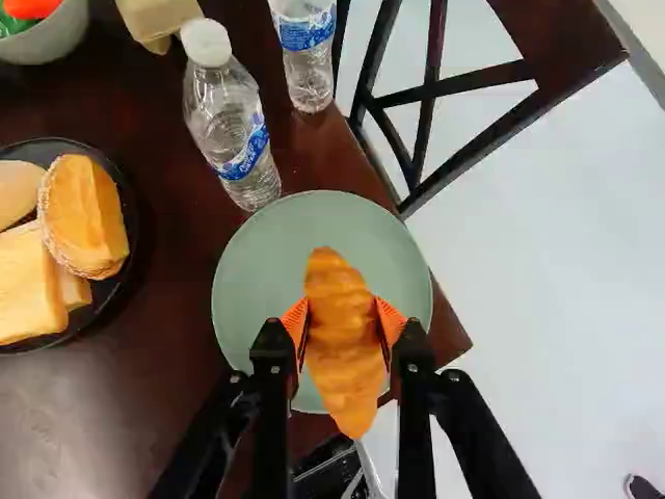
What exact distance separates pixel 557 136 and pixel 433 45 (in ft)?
4.221

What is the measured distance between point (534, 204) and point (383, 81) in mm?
940

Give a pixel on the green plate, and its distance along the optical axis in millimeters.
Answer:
[253, 266], 296 millimeters

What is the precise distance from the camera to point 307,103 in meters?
0.333

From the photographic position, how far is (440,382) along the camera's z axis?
0.397 ft

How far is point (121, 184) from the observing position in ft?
0.961

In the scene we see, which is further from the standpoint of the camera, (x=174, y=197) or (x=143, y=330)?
(x=174, y=197)

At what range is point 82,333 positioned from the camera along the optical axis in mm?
270

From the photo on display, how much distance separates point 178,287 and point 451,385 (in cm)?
30.4

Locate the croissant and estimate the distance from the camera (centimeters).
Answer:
[344,348], 16.6 centimeters

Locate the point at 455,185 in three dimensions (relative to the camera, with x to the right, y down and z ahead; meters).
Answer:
(0.521, -0.348, 1.148)

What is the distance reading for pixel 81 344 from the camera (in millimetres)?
268

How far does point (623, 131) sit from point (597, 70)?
1721 mm

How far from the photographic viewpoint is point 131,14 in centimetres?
29.0

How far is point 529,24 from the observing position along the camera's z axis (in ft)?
1.001

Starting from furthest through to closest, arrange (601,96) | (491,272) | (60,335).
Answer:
1. (601,96)
2. (491,272)
3. (60,335)

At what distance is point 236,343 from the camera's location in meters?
0.275

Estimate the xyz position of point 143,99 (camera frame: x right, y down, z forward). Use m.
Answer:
(-0.273, -0.220, 0.329)

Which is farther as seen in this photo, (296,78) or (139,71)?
(139,71)
